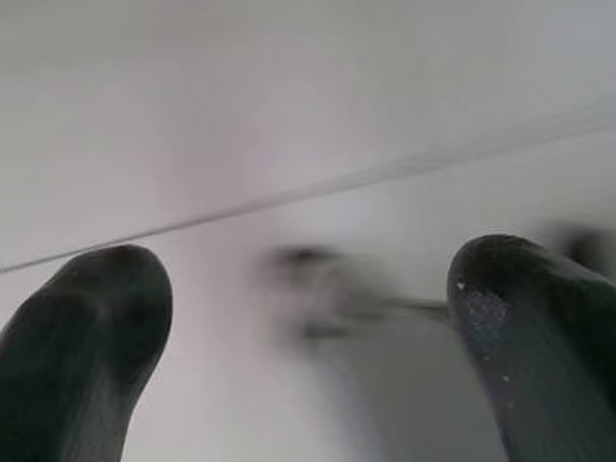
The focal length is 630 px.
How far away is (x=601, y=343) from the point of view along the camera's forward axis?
6.9cm

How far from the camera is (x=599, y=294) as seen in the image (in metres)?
0.076

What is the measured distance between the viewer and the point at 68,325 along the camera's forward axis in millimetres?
67

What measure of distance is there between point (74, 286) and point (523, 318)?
0.058 meters

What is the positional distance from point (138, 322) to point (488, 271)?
2.01 inches

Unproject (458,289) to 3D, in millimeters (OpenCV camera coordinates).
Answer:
(24, 10, 104)

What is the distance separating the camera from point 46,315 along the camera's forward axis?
70mm

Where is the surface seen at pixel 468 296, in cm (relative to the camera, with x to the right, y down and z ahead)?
(2.5, 1.0, 10.0)

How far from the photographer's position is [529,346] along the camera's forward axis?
0.260ft

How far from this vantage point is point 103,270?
8.7 cm

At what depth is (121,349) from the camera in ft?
0.256

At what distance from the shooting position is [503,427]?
0.302 feet

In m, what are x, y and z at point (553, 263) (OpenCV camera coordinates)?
(0.033, 0.004, 0.086)

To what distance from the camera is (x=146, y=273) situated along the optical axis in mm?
94
